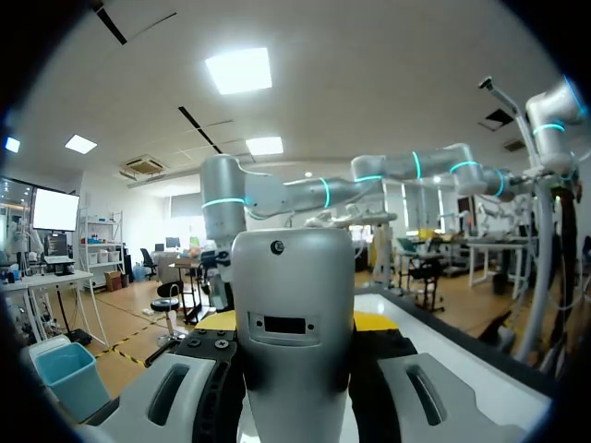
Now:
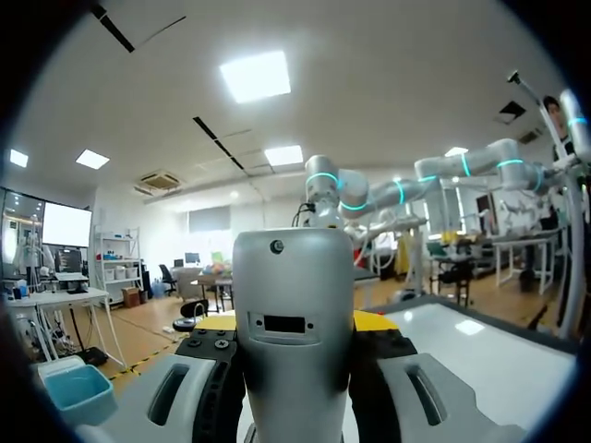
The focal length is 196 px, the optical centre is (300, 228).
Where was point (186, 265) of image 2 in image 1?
[166, 249]
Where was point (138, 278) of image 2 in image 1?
[120, 261]
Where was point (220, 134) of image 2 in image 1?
[203, 123]
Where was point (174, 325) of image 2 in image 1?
[152, 305]
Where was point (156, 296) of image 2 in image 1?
[137, 280]
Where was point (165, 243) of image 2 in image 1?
[147, 227]
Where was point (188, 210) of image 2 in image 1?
[171, 195]
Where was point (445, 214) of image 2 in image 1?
[422, 212]
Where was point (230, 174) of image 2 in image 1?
[212, 162]
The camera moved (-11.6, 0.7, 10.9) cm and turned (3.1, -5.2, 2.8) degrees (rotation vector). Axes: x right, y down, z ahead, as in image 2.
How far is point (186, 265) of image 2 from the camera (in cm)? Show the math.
Match in image 1: (166, 249)
Lens distortion: too large to triangulate
Depth ≈ 472.6 cm
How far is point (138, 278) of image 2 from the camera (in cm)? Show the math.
Match in image 1: (120, 261)
Lens distortion: too large to triangulate
Depth ≈ 318.4 cm
